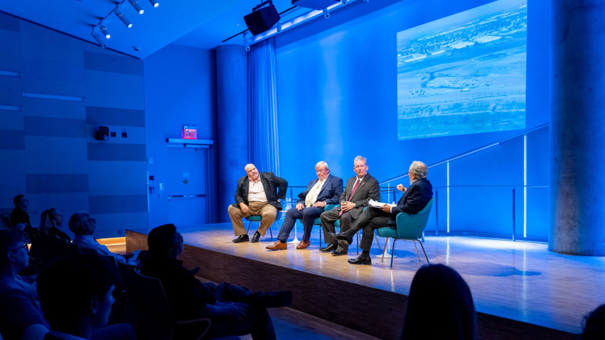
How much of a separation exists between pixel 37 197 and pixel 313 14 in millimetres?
5660

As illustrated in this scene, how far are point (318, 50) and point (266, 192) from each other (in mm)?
4190

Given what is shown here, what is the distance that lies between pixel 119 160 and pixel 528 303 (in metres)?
7.43

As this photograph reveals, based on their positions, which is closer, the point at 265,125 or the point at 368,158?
the point at 368,158

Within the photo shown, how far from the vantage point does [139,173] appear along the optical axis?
8789 mm

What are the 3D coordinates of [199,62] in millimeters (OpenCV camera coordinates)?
(-2319, -2411, 10258)

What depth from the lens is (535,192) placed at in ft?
20.6

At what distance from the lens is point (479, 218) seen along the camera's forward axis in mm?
6902

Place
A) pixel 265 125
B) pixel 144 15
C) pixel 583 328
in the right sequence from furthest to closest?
pixel 265 125, pixel 144 15, pixel 583 328

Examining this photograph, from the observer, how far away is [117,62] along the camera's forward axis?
336 inches

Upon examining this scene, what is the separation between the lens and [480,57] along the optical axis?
682 centimetres

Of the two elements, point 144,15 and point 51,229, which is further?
point 144,15

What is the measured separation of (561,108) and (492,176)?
1.83m

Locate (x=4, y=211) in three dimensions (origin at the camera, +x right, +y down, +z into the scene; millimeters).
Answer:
(-4794, 673, 7352)

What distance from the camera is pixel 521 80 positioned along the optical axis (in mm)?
6367

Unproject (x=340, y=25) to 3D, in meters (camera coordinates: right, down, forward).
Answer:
(0.74, -2.79, 8.78)

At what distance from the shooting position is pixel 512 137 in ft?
20.5

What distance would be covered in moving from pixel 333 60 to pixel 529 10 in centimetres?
370

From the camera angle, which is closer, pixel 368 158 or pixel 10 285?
pixel 10 285

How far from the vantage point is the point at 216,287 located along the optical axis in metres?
2.68

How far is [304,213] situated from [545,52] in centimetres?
390

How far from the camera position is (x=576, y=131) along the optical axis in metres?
5.05

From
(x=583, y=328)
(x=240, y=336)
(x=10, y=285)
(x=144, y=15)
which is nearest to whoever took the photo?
(x=583, y=328)
